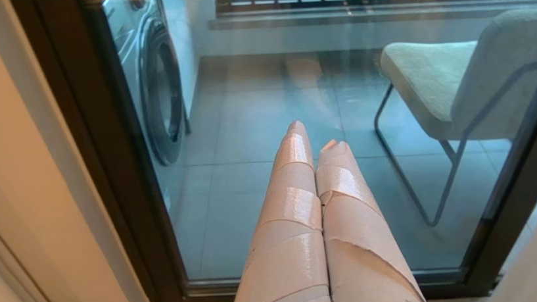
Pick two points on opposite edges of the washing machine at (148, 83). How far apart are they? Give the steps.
Real size ≈ 10.4 cm
Edge pixels: (129, 88), (179, 76)
Size in the image = √((179 - 129)² + (88 - 76)²) = 51 px
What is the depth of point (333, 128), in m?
0.933
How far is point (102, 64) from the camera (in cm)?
75.7
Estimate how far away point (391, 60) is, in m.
0.816
